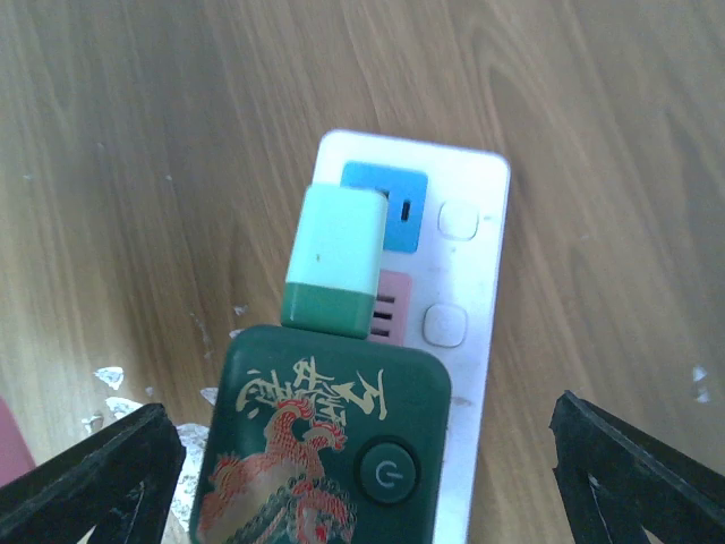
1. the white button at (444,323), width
around 1.6 cm
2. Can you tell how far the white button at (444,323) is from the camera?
around 16.6 cm
